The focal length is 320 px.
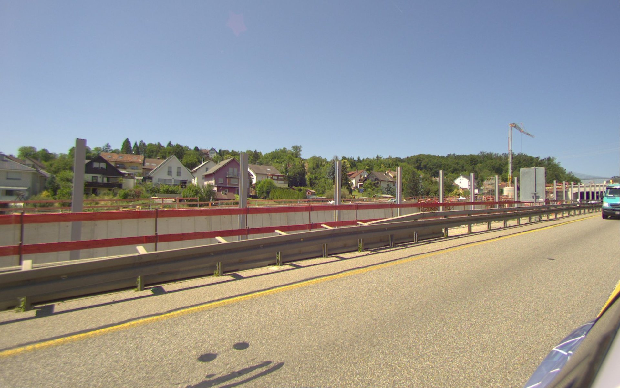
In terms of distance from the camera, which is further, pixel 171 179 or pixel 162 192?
pixel 171 179

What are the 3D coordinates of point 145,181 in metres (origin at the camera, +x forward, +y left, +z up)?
(78.54, 39.36, 2.15)

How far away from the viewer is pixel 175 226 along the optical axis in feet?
101

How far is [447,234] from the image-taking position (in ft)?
37.4

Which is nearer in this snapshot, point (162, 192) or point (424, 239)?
point (424, 239)

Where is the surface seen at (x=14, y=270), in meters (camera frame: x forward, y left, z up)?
(23.09, 20.99, -5.55)

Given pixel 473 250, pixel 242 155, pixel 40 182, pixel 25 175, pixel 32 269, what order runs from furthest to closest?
pixel 40 182 > pixel 25 175 > pixel 32 269 > pixel 242 155 > pixel 473 250

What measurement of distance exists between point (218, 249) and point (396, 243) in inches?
1047

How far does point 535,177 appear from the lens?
1956 cm

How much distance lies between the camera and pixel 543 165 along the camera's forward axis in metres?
19.3

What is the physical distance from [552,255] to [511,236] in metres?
3.74

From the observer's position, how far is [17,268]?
23200 millimetres

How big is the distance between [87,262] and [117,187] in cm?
5082

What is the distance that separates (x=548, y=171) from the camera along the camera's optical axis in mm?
19164

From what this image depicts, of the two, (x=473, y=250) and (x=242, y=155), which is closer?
(x=473, y=250)

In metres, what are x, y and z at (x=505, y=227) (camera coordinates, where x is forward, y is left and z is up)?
(14.32, -8.91, -1.61)

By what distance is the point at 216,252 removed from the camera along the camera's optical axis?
3288 cm

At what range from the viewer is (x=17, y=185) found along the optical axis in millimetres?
56491

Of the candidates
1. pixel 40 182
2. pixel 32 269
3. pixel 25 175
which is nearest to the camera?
pixel 32 269

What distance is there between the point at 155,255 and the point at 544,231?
28699mm

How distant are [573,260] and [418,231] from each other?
3.80 metres

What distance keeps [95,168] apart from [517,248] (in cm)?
8008

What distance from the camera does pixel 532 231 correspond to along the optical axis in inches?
512
